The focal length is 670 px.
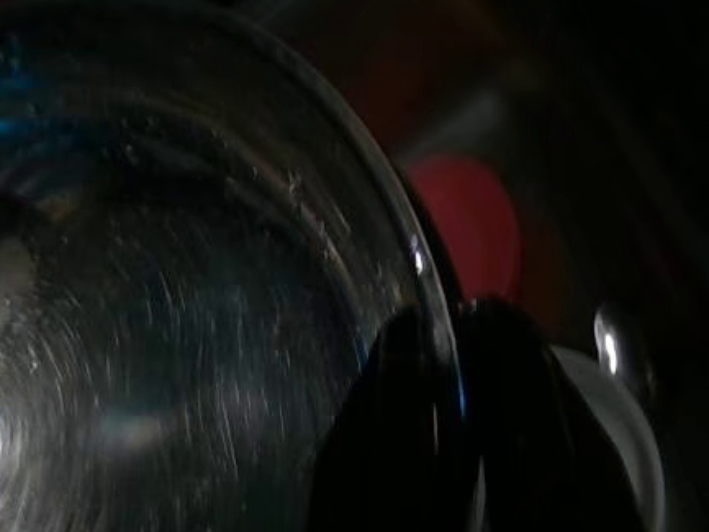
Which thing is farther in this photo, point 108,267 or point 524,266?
point 524,266

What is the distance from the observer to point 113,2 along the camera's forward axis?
137mm

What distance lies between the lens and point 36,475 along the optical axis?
0.523 ft

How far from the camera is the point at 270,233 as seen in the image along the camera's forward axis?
0.139 m

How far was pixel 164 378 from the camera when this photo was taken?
14.6cm

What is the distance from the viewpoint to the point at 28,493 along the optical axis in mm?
160

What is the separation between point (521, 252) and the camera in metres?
0.447

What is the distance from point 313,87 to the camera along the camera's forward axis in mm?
115

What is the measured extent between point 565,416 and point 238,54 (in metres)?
0.088

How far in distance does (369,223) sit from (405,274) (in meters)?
0.013

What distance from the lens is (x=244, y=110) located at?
132 millimetres

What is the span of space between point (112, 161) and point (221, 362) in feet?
0.191

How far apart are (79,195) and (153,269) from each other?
0.106 ft

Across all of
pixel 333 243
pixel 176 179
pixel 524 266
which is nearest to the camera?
pixel 333 243

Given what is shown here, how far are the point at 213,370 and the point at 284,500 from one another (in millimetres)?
29

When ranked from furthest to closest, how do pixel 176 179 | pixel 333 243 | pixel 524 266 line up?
pixel 524 266, pixel 176 179, pixel 333 243

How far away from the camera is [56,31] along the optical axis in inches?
5.83

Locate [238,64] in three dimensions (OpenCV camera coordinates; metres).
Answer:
(-0.022, -0.039, 0.127)

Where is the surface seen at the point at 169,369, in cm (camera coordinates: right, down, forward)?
(-3.8, 2.1, 14.5)

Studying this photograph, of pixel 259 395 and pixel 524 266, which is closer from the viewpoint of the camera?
pixel 259 395

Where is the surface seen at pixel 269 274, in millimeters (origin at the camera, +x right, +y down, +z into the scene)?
(-17, 1, 139)

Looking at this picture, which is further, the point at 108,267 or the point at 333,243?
the point at 108,267

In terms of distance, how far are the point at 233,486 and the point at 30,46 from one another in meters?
0.106
